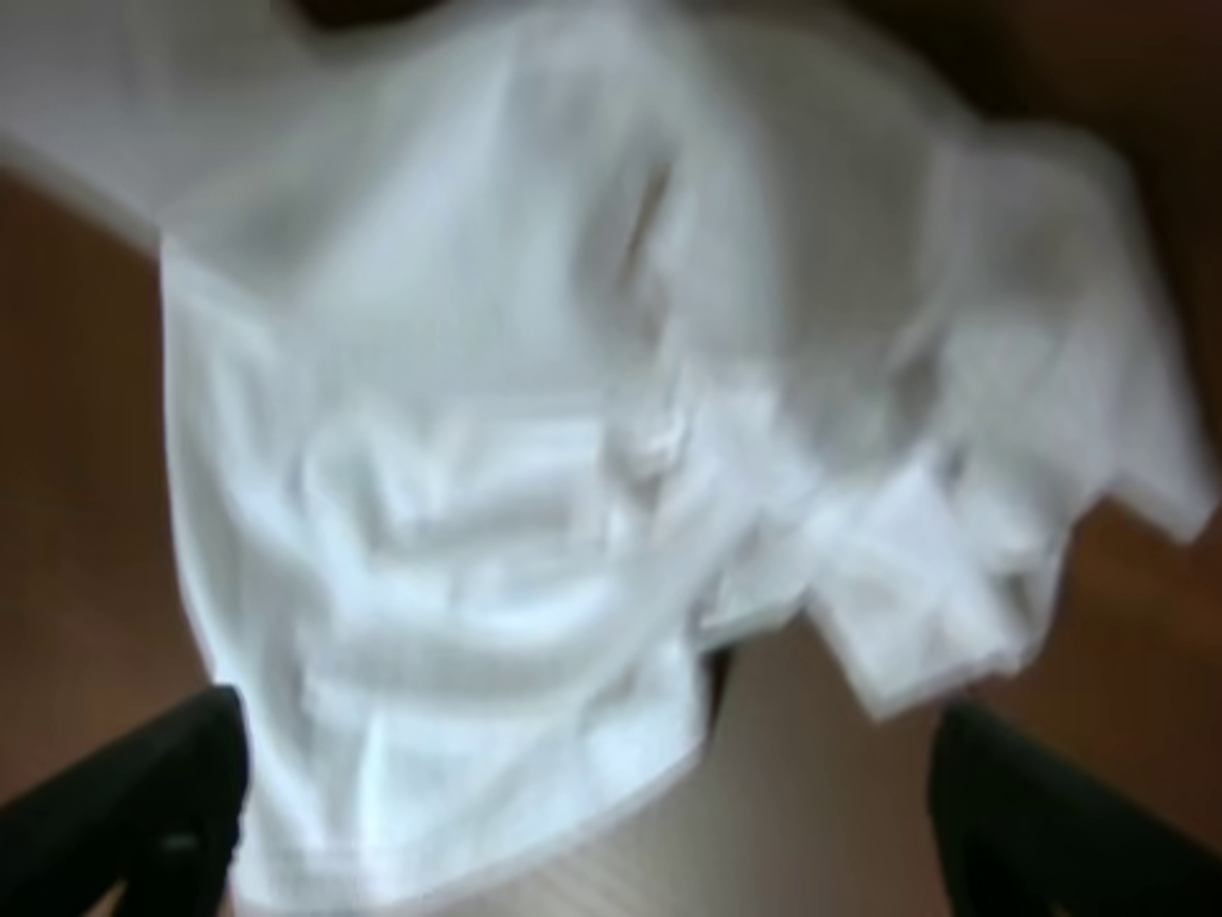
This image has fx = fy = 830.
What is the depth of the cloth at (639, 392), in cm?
28.6
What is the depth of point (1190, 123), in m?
0.231
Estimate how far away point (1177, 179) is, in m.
0.232
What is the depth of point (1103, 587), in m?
0.238
